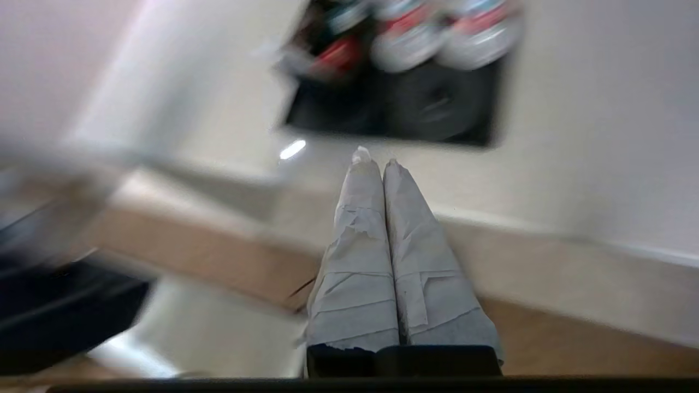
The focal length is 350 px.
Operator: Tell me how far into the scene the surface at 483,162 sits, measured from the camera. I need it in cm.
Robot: 47.9
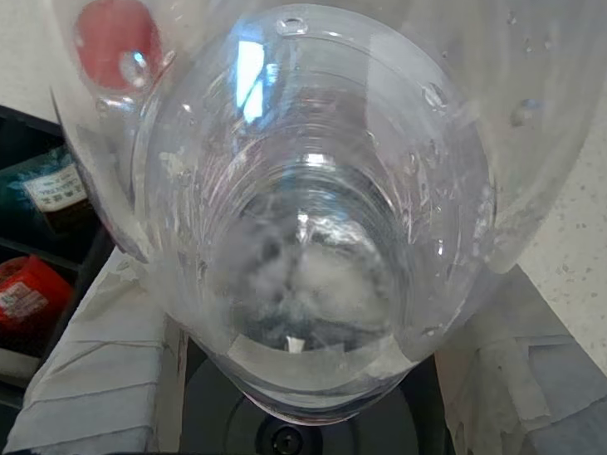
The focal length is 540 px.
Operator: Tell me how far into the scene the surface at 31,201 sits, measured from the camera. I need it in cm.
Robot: 30.6
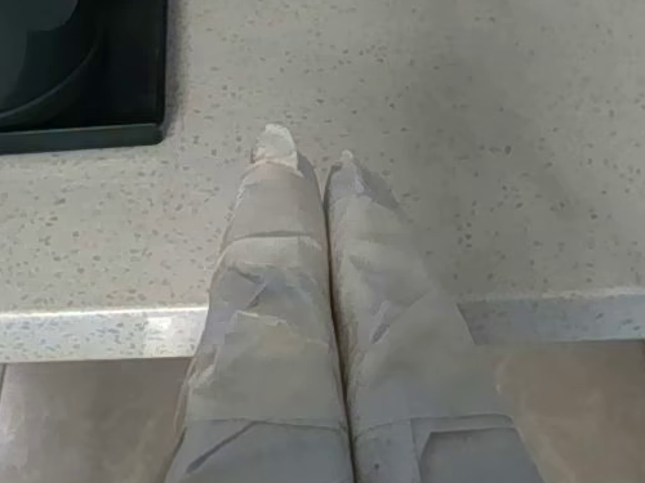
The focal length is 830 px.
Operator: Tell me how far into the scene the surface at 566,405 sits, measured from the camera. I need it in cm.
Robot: 123.4
